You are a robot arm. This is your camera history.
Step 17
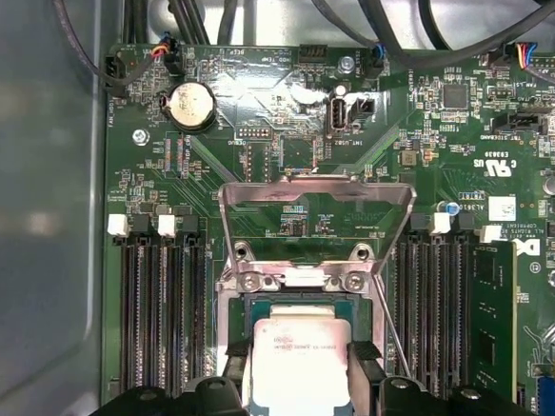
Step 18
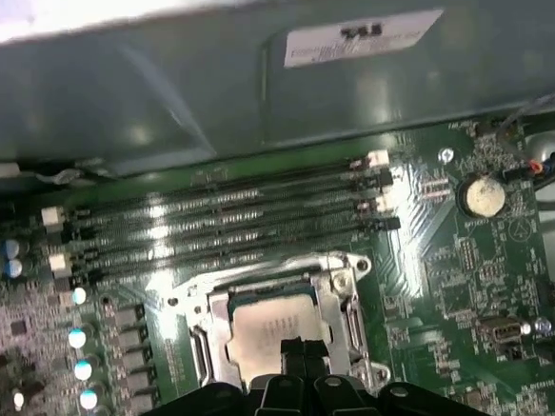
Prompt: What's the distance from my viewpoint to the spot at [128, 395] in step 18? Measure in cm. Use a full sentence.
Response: The spot at [128, 395] in step 18 is at a depth of 18.3 centimetres.

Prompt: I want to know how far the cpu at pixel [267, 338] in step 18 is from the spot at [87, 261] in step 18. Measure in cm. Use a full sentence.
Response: The distance separating the cpu at pixel [267, 338] in step 18 and the spot at [87, 261] in step 18 is roughly 9.2 centimetres.

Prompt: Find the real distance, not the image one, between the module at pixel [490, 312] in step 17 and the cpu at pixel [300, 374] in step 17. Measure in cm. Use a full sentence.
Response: The straight-line distance between the module at pixel [490, 312] in step 17 and the cpu at pixel [300, 374] in step 17 is 8.4 centimetres.

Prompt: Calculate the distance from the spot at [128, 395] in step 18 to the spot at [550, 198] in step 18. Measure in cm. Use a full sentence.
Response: The spot at [550, 198] in step 18 lies at a distance from the spot at [128, 395] in step 18 of about 24.9 centimetres.

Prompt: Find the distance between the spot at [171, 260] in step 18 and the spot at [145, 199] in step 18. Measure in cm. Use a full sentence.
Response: The actual distance between the spot at [171, 260] in step 18 and the spot at [145, 199] in step 18 is close to 3.2 centimetres.

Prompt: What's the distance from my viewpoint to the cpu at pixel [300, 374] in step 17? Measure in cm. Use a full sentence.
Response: From where the picture was taken, the cpu at pixel [300, 374] in step 17 is about 16.1 centimetres away.

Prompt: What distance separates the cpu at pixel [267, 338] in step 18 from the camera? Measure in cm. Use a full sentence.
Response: Seen from the camera, the cpu at pixel [267, 338] in step 18 lies at a depth of 17.8 centimetres.

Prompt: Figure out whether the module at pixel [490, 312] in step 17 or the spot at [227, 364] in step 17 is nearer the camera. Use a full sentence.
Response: Between the spot at [227, 364] in step 17 and the module at pixel [490, 312] in step 17, the one closer to the camera is the spot at [227, 364] in step 17.

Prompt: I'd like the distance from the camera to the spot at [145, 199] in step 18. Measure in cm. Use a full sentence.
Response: The spot at [145, 199] in step 18 lies at roughly 18.4 centimetres from the camera.

